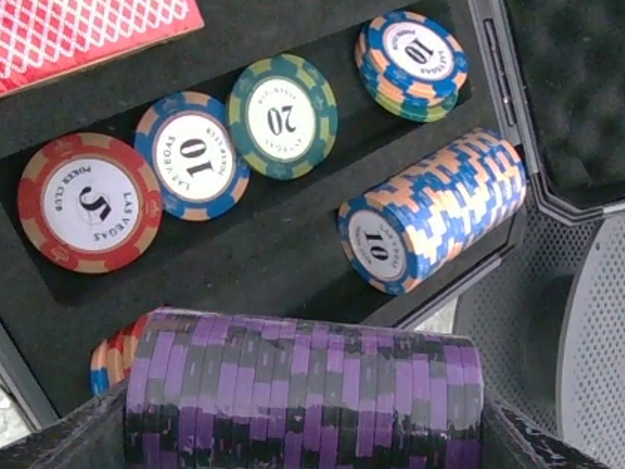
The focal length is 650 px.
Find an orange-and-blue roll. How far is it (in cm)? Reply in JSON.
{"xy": [433, 228], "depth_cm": 22.2}
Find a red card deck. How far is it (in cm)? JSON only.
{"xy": [36, 12], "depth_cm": 14.6}
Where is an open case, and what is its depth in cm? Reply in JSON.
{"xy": [304, 34], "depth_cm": 19.9}
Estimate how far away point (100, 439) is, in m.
0.102
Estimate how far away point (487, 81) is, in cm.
25.4
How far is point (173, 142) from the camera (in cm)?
19.7
